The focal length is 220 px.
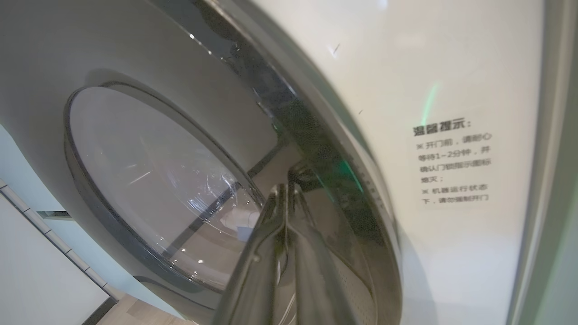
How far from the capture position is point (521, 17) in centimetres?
5.0
